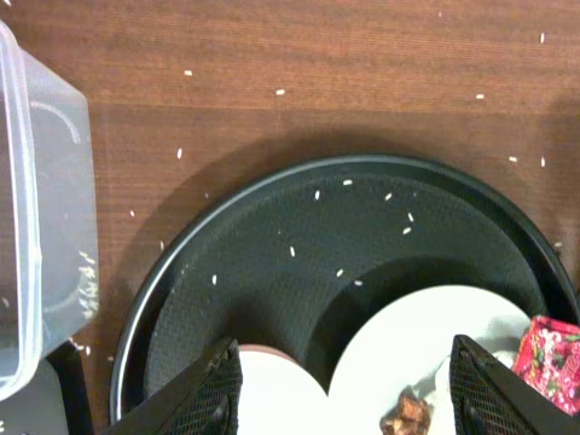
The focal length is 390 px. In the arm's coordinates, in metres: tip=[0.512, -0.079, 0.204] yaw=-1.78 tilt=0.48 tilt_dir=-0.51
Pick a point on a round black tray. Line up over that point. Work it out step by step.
Round black tray: at (314, 260)
Where the gripper would land: (306, 263)
Offset right in the picture ≈ 0.007 m
Offset up in the picture ≈ 0.001 m
Picture right, in the arm's axes = (cos(yaw), sin(yaw)) = (cos(-1.78), sin(-1.78)) = (-0.208, -0.978)
Picture up, in the arm's axes = (-sin(yaw), cos(yaw)) = (0.978, -0.208)
Move = offset right × picture right + offset up × picture up = 0.007 × (-0.208, -0.978) + 0.001 × (0.978, -0.208) = (0.000, -0.007) m
New position = tip + move = (0.512, -0.079) + (0.000, -0.007) = (0.512, -0.086) m
Length of the move = √(0.000² + (-0.007)²) = 0.007 m
Lined up before the move (within 0.02 m)? 0.007 < 0.02, so yes
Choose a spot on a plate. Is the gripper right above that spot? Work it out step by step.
Plate: at (398, 351)
Where the gripper would land: (306, 263)
Offset right in the picture ≈ 0.073 m
Offset up in the picture ≈ -0.070 m
Picture right, in the arm's axes = (cos(yaw), sin(yaw)) = (cos(-1.78), sin(-1.78)) = (-0.208, -0.978)
Picture up, in the arm's axes = (-sin(yaw), cos(yaw)) = (0.978, -0.208)
Move = offset right × picture right + offset up × picture up = 0.073 × (-0.208, -0.978) + (-0.070) × (0.978, -0.208) = (-0.084, -0.057) m
New position = tip + move = (0.512, -0.079) + (-0.084, -0.057) = (0.428, -0.136) m
Length of the move = √((-0.084)² + (-0.057)²) = 0.102 m
Lined up (within 0.02 m)? 0.102 ≥ 0.02, so no
